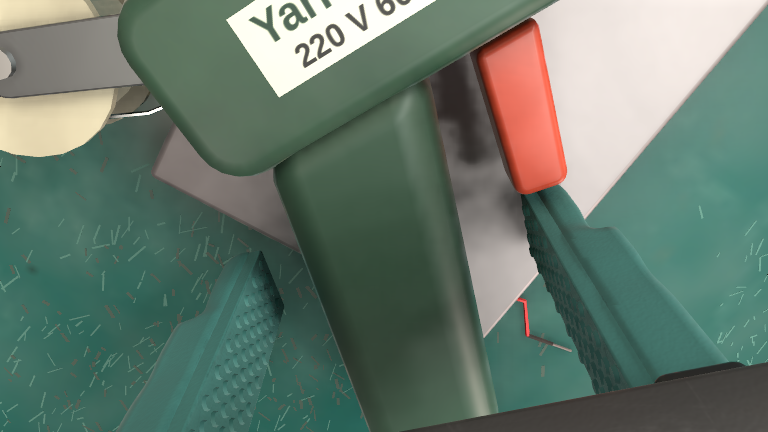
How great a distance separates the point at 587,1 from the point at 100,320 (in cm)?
18.2

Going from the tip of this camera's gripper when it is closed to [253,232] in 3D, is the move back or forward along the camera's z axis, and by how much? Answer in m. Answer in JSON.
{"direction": "forward", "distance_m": 0.025}

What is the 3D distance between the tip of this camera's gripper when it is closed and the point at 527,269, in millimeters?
40

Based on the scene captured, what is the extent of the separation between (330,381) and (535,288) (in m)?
0.082

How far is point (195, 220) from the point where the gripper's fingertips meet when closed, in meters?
0.068

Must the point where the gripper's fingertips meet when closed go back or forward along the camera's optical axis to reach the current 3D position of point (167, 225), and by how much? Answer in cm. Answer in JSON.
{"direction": "forward", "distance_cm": 2.4}

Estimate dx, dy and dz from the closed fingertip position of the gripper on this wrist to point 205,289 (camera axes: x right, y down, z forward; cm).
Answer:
(-6.4, 1.5, 3.4)

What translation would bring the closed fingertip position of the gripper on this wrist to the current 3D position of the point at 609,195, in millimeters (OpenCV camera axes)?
(66, -16, 18)

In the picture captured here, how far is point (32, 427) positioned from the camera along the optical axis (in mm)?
215

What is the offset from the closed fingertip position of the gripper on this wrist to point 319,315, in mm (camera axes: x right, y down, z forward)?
(-26, 25, 38)

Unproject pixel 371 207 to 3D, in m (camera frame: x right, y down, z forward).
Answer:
(-0.003, -0.002, 0.114)

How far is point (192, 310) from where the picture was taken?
0.625ft

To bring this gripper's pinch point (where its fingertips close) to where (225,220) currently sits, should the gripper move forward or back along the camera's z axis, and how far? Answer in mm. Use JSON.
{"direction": "forward", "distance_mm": 23}

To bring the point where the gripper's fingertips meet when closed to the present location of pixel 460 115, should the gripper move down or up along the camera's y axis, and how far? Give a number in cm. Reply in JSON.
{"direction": "up", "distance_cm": 3.5}

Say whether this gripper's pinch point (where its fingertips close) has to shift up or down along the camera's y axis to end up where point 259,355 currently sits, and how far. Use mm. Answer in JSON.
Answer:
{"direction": "down", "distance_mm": 24}

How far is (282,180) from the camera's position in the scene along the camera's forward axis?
0.115 m

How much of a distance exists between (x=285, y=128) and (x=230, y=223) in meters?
0.078

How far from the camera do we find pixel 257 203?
0.153 metres

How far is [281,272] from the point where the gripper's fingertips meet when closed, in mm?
50

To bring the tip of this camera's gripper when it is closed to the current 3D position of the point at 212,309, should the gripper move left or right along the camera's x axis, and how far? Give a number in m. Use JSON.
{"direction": "left", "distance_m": 0.043}
